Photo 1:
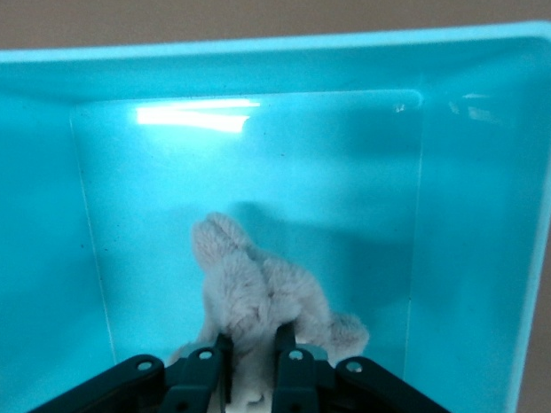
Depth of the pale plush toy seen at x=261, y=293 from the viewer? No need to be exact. about 146 mm
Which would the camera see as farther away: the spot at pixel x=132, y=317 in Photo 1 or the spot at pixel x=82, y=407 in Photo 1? the spot at pixel x=132, y=317 in Photo 1
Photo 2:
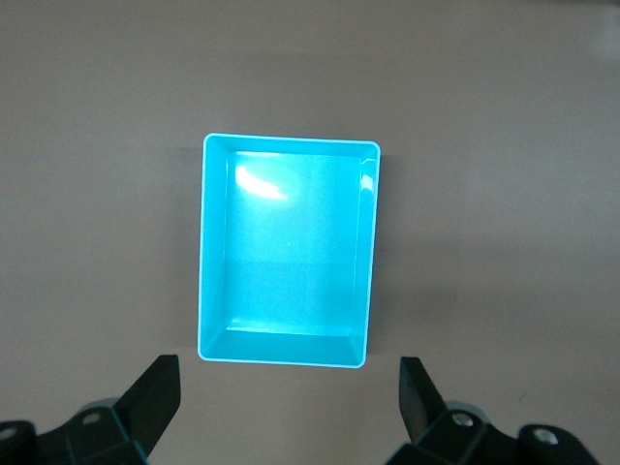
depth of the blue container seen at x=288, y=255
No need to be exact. about 625 mm
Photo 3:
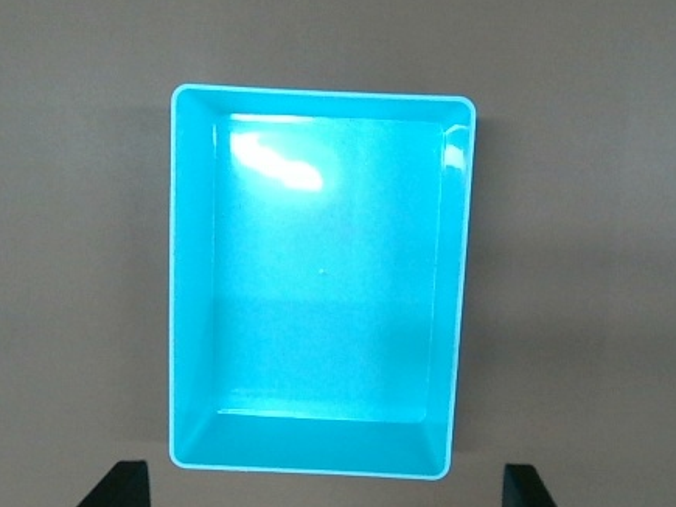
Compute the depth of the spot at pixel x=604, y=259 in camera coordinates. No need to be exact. about 581 mm
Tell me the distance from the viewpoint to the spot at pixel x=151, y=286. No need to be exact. about 603 mm
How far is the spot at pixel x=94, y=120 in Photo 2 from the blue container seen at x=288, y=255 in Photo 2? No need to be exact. about 382 mm
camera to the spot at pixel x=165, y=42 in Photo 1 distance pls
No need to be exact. about 205 mm
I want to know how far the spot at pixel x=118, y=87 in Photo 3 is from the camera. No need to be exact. about 582 mm
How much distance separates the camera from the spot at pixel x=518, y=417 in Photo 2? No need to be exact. about 653 mm
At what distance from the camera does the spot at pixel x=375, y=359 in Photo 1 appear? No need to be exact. about 248 mm
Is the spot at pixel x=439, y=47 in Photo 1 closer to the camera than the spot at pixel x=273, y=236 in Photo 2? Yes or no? yes
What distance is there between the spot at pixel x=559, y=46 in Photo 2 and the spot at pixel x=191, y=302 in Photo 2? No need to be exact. about 729 mm
